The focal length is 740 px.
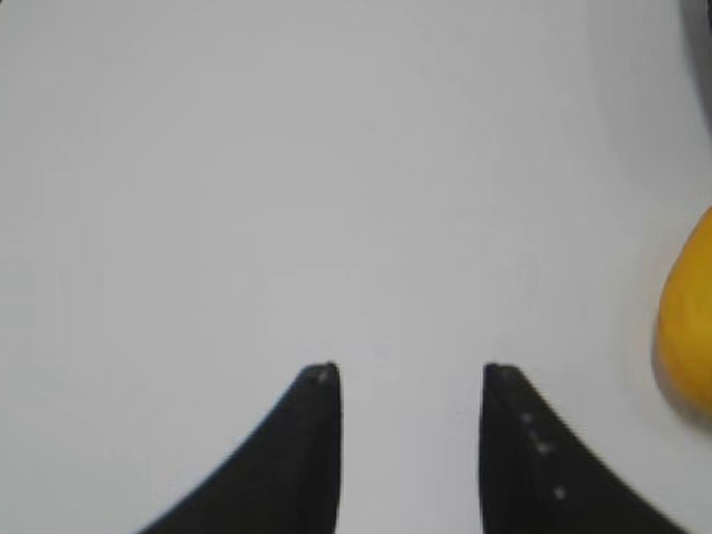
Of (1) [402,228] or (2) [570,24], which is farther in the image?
(2) [570,24]

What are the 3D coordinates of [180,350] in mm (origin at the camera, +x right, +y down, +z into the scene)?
(-84, 40, 365)

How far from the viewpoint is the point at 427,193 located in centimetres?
40.7

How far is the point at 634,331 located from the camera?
0.35 metres

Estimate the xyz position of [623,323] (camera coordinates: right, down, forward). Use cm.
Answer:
(12.9, 2.7, 35.5)

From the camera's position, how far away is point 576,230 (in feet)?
1.27

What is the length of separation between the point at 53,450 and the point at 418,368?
0.17 m

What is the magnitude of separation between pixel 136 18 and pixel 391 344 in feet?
0.99

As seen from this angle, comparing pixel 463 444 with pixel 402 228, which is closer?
pixel 463 444

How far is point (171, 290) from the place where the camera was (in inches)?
15.13

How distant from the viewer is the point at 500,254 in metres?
0.38

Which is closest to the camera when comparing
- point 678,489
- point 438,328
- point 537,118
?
point 678,489

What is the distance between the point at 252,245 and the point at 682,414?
0.736ft

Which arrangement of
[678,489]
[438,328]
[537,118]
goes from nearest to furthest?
[678,489] < [438,328] < [537,118]

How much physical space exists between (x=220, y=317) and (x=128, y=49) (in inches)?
8.64

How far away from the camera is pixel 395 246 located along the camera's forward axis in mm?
390

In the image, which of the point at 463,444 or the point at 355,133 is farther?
the point at 355,133

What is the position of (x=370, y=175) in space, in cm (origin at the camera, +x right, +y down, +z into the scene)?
(0.8, -5.2, 41.8)

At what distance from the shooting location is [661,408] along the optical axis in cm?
33.1

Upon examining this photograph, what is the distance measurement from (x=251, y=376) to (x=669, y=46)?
33.4 centimetres

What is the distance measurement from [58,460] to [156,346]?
63 millimetres

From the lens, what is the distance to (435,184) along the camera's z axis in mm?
410

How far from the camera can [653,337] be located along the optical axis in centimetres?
35.0
